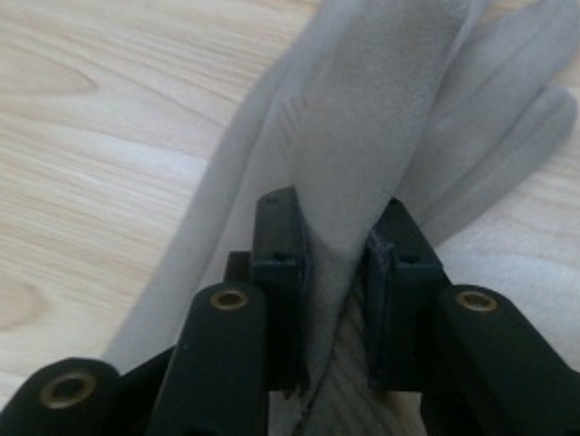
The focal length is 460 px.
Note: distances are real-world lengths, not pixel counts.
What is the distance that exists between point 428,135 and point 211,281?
0.194 ft

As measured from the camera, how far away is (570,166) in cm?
12.3

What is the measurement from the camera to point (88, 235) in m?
0.12

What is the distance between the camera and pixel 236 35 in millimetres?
141

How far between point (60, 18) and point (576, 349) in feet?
0.57

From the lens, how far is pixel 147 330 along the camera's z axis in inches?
3.93

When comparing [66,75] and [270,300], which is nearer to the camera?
[270,300]

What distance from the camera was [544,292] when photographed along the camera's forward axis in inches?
4.47

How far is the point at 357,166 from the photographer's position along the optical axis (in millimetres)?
92

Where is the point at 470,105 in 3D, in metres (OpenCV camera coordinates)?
(0.041, -0.026, 0.107)

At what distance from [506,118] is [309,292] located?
61 mm

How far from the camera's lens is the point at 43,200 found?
127 millimetres

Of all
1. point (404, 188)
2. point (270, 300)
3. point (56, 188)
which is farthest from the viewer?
point (56, 188)

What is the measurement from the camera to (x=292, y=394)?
8.4 centimetres

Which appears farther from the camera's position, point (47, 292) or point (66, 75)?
point (66, 75)

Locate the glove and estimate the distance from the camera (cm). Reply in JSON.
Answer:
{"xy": [381, 92], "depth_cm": 9.2}

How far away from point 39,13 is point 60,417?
0.14 metres

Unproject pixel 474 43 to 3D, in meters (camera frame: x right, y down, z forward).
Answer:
(0.045, -0.043, 0.113)
